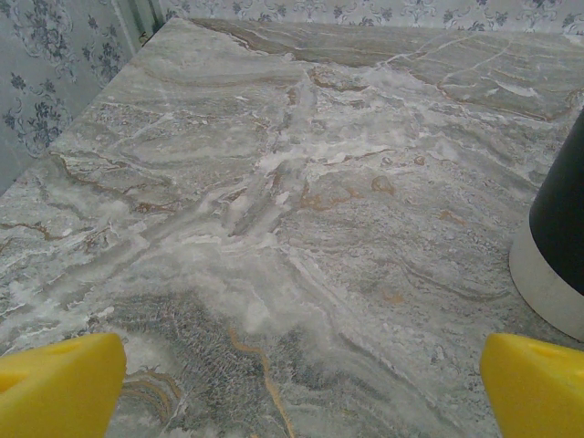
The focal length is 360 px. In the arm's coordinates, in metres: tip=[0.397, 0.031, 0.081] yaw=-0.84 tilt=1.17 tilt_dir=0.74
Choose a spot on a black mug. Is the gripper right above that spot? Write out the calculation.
Black mug: at (558, 237)
Spot straight below the gripper: (305, 414)
Offset right in the image ≈ 0.099 m
Offset up in the image ≈ 0.051 m
Image right, in the arm's axes = (cos(yaw), sin(yaw)) = (cos(-0.84), sin(-0.84)) = (0.667, -0.745)
Image up, in the arm's axes = (-sin(yaw), cos(yaw)) = (0.745, 0.667)
Move = offset right × image right + offset up × image up = 0.099 × (0.667, -0.745) + 0.051 × (0.745, 0.667) = (0.104, -0.040) m
New position = tip + move = (0.397, 0.031) + (0.104, -0.040) = (0.501, -0.009) m
Length of the move = √(0.104² + (-0.040)²) = 0.111 m
Lined up (within 0.02 m)? 0.111 ≥ 0.02, so no
